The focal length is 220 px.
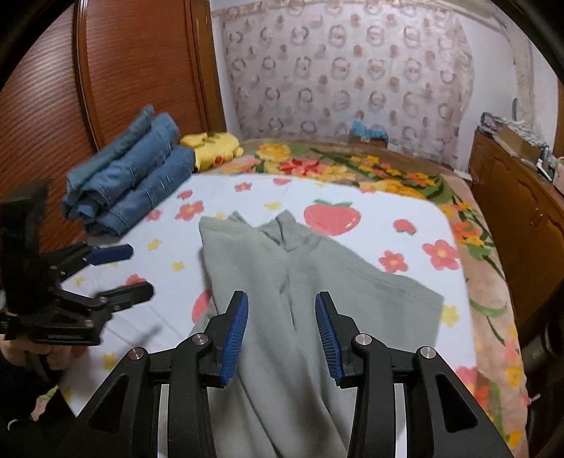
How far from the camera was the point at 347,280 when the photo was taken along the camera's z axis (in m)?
0.213

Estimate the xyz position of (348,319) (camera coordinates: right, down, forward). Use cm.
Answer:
(2.9, 3.9, 9.0)

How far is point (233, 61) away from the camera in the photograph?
5.832 feet

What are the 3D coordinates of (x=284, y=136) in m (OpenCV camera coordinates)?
(0.027, -0.930, 2.126)

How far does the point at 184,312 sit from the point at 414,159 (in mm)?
1407

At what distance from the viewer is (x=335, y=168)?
1.061 meters

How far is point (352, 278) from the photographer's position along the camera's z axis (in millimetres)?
215

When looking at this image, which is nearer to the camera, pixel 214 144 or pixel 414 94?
pixel 214 144

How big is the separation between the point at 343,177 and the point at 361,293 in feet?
2.826

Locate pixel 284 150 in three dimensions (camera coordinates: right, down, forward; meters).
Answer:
(0.014, -0.471, 1.286)

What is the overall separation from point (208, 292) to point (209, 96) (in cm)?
142.5

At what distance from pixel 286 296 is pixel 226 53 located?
8.184 feet

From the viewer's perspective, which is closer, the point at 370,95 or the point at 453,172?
the point at 453,172

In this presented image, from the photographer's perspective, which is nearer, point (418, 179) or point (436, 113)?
point (418, 179)

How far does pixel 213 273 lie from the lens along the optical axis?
0.641 feet

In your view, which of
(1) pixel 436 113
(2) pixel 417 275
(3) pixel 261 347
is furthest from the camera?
(1) pixel 436 113

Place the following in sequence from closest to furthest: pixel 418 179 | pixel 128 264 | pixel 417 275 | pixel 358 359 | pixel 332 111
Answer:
1. pixel 358 359
2. pixel 417 275
3. pixel 128 264
4. pixel 418 179
5. pixel 332 111

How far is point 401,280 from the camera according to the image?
210 millimetres

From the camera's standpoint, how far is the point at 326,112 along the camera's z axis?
181.9cm

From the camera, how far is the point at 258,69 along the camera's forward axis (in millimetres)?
1766

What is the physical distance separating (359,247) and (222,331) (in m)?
0.220

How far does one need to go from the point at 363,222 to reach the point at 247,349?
23.1cm

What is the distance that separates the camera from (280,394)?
125 millimetres
